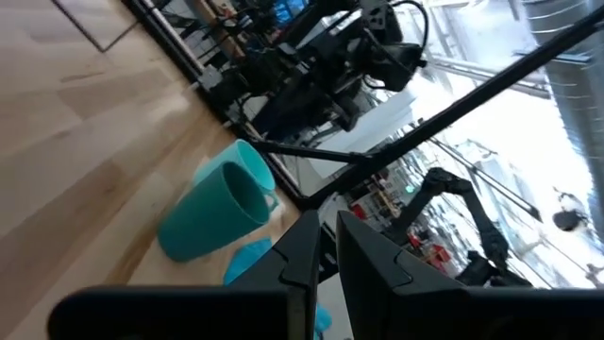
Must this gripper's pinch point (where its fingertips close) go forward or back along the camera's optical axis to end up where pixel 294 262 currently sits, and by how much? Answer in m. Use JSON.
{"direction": "back", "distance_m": 0.042}

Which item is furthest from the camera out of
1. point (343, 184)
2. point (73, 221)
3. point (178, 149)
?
point (343, 184)

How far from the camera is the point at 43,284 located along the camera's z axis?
0.661 ft

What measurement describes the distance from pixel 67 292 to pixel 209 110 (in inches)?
20.36

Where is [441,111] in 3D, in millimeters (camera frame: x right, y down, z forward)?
(336, -149, 746)

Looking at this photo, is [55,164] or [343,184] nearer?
[55,164]

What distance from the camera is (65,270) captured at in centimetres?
21.8

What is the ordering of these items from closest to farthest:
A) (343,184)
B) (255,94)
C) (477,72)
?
1. (255,94)
2. (343,184)
3. (477,72)

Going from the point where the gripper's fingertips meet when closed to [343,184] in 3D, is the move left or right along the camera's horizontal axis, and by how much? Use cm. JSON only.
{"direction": "right", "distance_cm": 9.4}

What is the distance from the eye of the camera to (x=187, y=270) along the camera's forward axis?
327 mm

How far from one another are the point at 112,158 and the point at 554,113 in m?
3.707

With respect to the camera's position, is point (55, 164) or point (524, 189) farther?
point (524, 189)

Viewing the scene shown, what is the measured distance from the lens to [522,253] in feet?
14.340

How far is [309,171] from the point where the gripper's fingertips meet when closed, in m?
3.107

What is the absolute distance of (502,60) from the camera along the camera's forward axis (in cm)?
328.5

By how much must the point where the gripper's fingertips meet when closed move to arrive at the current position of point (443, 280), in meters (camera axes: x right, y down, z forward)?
(0.017, 0.002, -0.049)

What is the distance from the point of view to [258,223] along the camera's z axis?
0.991 ft

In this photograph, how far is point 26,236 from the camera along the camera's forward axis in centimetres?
20.9

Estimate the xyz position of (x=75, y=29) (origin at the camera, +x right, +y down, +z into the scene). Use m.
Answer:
(-0.305, -0.191, 0.403)

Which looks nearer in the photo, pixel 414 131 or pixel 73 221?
pixel 73 221

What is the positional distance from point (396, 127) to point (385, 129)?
0.171 meters

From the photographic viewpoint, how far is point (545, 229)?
382.9cm

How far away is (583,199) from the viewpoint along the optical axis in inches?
119.41

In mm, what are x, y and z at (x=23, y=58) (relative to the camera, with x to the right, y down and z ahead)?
(-277, -113, 299)

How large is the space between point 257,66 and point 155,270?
0.495 m

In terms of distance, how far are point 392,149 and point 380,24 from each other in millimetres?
335

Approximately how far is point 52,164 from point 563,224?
4.489 meters
